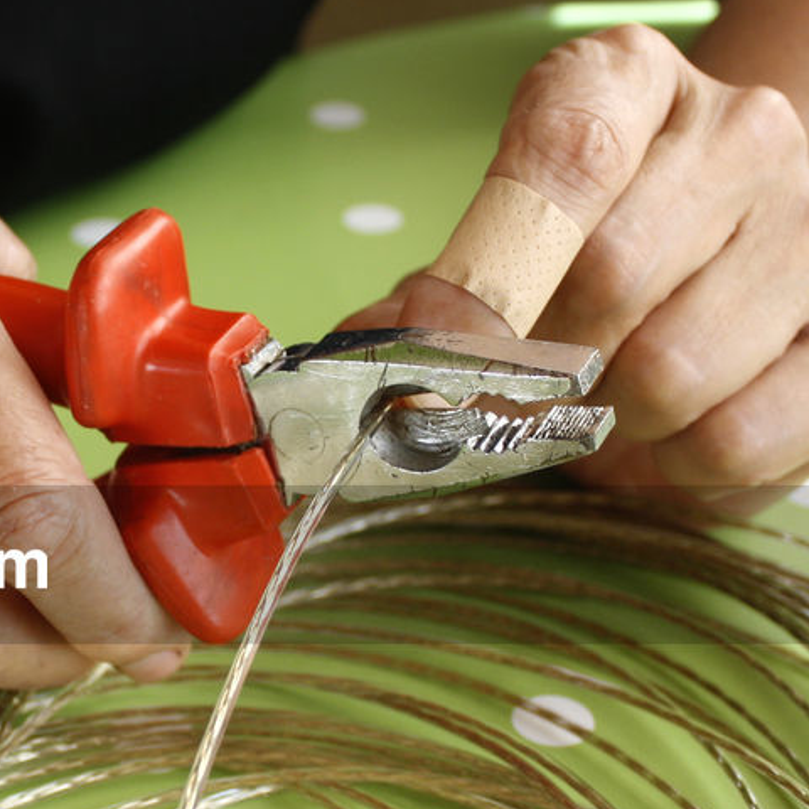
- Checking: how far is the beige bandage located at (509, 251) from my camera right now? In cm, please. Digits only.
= 43.4
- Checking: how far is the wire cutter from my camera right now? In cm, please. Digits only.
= 41.3
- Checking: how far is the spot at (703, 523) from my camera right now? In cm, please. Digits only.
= 51.9
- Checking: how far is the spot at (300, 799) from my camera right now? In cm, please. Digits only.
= 45.7
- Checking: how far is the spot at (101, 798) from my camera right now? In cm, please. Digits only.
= 47.0
